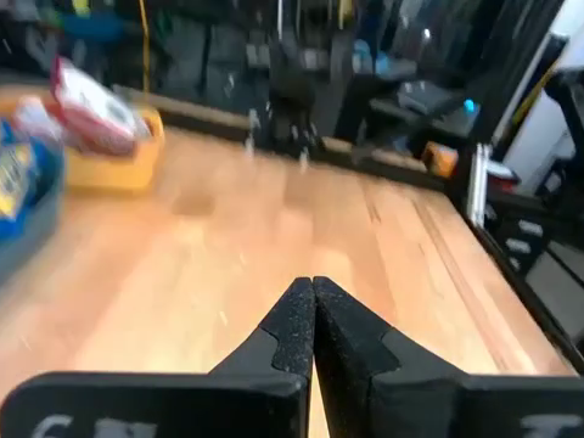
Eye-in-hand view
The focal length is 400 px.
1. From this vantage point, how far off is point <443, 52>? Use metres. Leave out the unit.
3.595
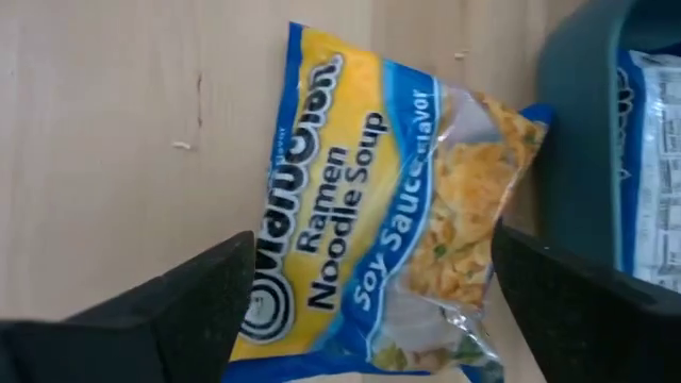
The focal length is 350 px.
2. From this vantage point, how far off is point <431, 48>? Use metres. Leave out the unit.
0.163
